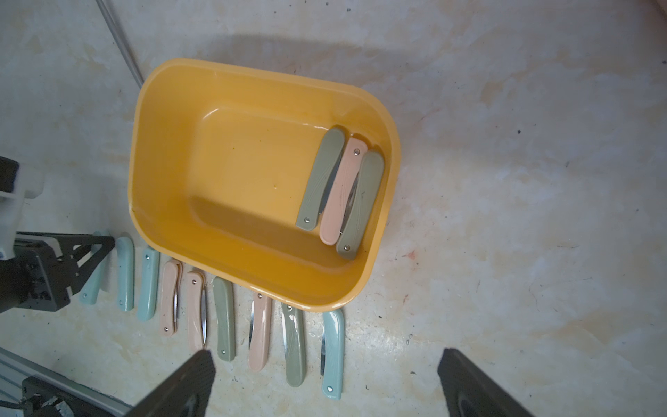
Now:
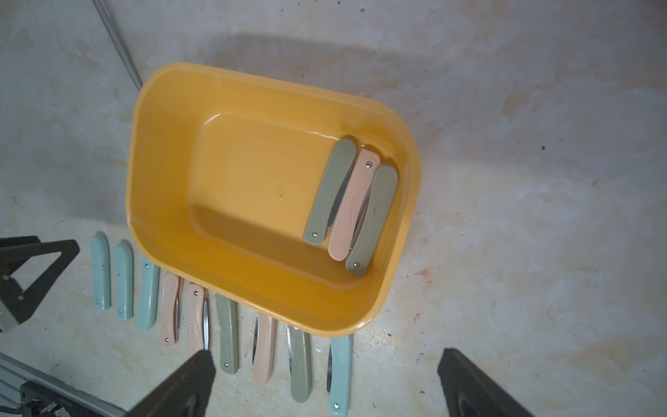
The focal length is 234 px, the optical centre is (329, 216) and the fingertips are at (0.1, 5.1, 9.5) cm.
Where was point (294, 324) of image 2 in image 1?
[288, 302]
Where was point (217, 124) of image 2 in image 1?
[215, 119]
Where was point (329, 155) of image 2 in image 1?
[319, 145]
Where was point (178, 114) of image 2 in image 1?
[177, 109]
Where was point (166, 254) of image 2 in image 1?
[168, 241]
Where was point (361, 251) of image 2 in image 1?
[351, 235]
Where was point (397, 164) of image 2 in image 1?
[383, 151]
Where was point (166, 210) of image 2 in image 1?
[166, 200]
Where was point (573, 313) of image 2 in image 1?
[553, 289]
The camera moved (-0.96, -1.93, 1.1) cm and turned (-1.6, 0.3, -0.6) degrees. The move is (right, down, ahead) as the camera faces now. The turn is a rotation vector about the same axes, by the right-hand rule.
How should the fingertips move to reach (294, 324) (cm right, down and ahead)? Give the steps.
In image 1: (288, 302)
Lens distortion: small
With the camera's turn undone = (288, 302) rotated by (1.6, -0.3, 0.6) degrees = (286, 294)
Parallax in y = 294 - 324 = -30 px
Pixels from centre = 294 - 216 = 78 px
Depth = (focal length × move down - pixels from centre × move ahead) / parallax = (234 × (-1.93) - 78 × 1.1) / (-30) = (-451.62 - 85.8) / (-30) = -537.42 / (-30) = 17.9 cm
Right of the camera ≈ -2.6 cm
Down from the camera ≈ 7.6 cm
Offset = (right, down, depth) - fingertips = (-2.6, 7.6, 17.9) - (0.1, 5.1, 9.5) = (-2.7, 2.5, 8.4) cm
Between the fingers? no
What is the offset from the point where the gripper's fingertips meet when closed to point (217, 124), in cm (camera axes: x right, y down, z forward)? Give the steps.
In image 1: (215, 119)
Lens distortion: small
With the camera's turn undone = (215, 119) rotated by (1.6, -0.3, 0.6) degrees = (213, 110)
Parallax in y = 110 - 124 = -14 px
Pixels from centre = 110 - 216 = -106 px
Depth = (focal length × move down - pixels from centre × move ahead) / parallax = (234 × (-1.93) - (-106) × 1.1) / (-14) = (-451.62 - (-116.6)) / (-14) = -335.02 / (-14) = 23.9 cm
Right of the camera ≈ -11.4 cm
Down from the camera ≈ -8.8 cm
Offset = (right, down, depth) - fingertips = (-11.4, -8.8, 23.9) - (0.1, 5.1, 9.5) = (-11.5, -13.9, 14.4) cm
Between the fingers? no
